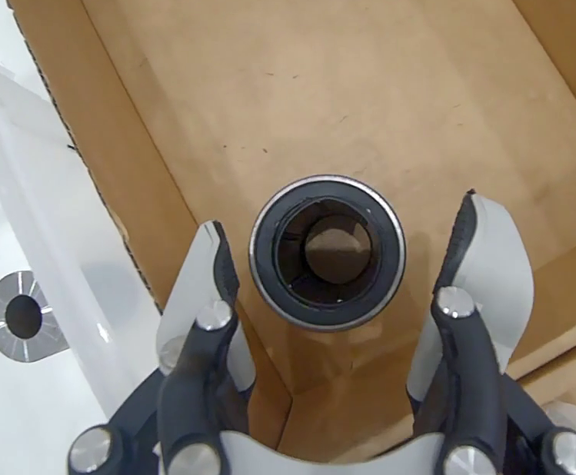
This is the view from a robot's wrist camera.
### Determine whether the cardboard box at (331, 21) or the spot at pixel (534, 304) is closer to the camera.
That's the spot at pixel (534, 304).

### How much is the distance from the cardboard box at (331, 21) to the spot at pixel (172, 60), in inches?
I'd say 3.4 inches.

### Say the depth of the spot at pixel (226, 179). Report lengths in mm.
The spot at pixel (226, 179) sits about 196 millimetres away.

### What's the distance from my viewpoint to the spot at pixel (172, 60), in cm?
20.2 centimetres from the camera.

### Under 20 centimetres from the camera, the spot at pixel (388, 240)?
yes

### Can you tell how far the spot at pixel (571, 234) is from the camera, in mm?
The spot at pixel (571, 234) sits about 158 millimetres away.

